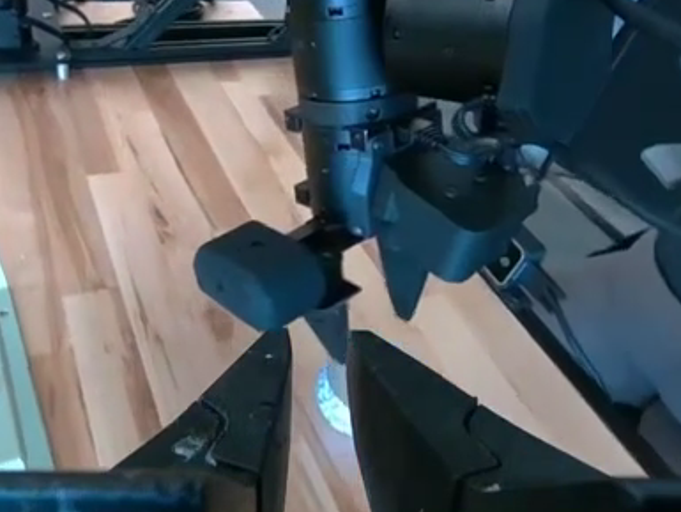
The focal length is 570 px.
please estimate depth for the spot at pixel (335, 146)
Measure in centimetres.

Around 27.0 centimetres

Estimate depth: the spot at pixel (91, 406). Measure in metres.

Around 0.363 metres

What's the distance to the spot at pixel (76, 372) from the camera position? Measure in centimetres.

Around 37.8 centimetres

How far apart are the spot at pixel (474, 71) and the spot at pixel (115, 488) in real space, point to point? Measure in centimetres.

Around 20.1 centimetres

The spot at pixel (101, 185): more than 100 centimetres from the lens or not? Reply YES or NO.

NO

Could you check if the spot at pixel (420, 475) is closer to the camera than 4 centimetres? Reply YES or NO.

NO

